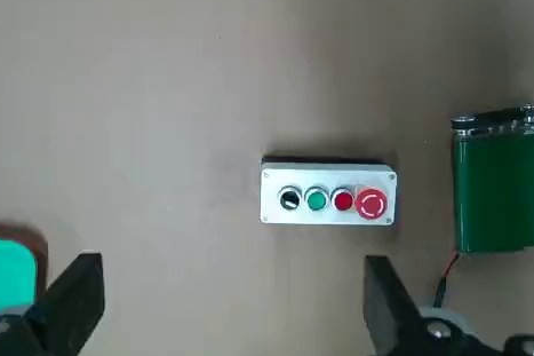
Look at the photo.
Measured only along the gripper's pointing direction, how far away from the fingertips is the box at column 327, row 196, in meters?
0.386 meters ahead.

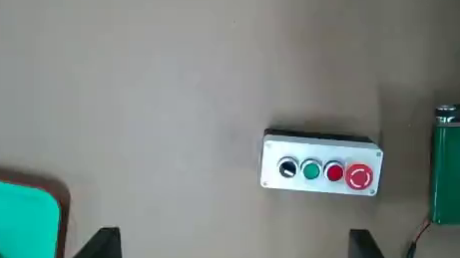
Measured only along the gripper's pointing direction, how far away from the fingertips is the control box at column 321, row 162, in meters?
0.389 meters ahead.

